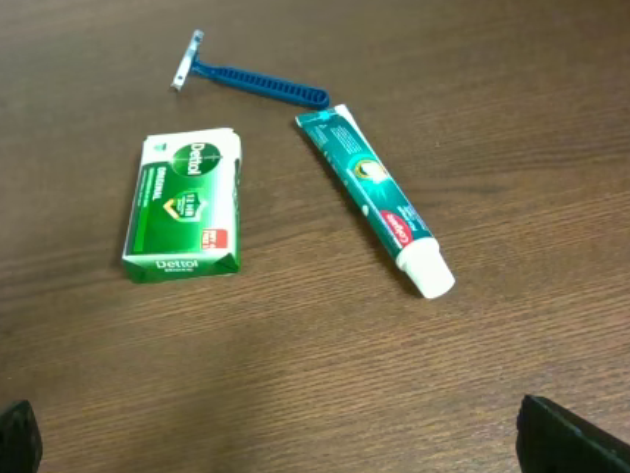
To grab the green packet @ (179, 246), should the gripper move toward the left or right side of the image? left
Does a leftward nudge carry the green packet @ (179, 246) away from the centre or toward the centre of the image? away from the centre
